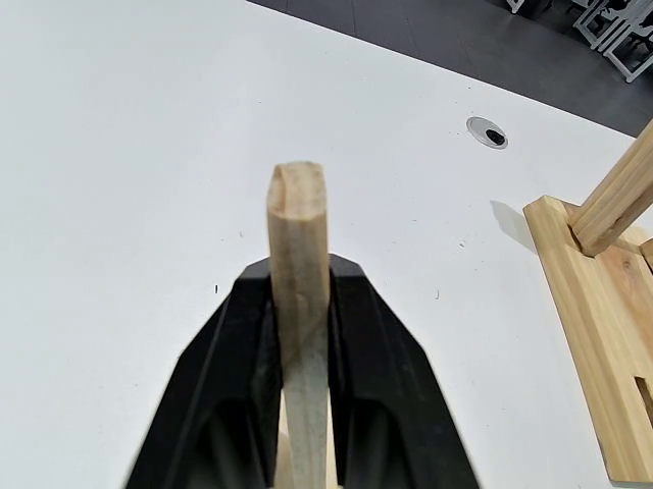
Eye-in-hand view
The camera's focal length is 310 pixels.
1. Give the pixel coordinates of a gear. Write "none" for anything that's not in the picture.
none
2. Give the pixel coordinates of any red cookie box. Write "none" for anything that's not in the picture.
none
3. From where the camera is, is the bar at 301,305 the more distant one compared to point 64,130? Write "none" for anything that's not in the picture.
No
